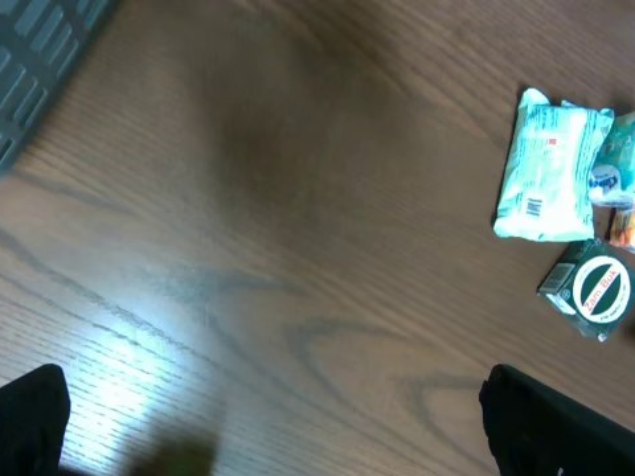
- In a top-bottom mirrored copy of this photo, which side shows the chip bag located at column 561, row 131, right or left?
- Right
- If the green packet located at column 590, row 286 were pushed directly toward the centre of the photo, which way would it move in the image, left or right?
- Left
